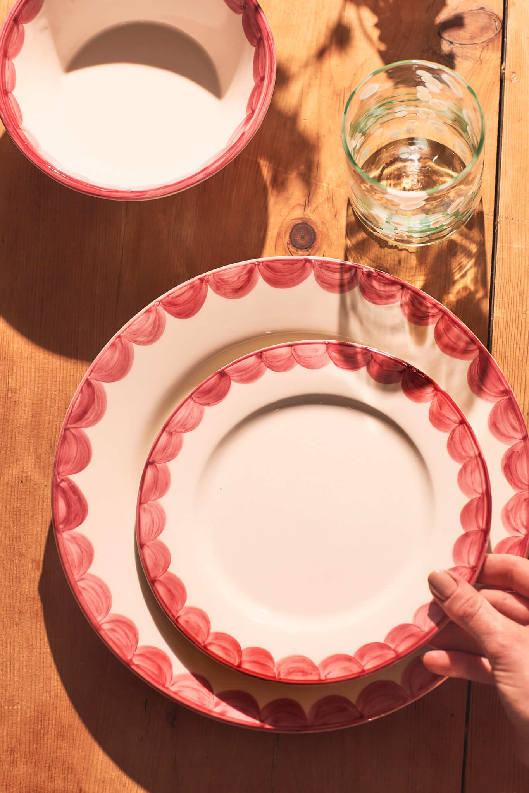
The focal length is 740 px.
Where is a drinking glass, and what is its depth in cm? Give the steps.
Position in the image: (413, 152)
Endpoints: (412, 60), (415, 246)
Size in the image = √((415 - 412)² + (246 - 60)²) = 186 px
Physical size ≈ 10.0 cm
Distance from the camera = focal length × physical size / size in the image = 740 × 10.0 / 186 = 39.8 cm
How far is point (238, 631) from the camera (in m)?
0.368
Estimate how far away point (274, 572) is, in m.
0.379
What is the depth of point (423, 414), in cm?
36.6
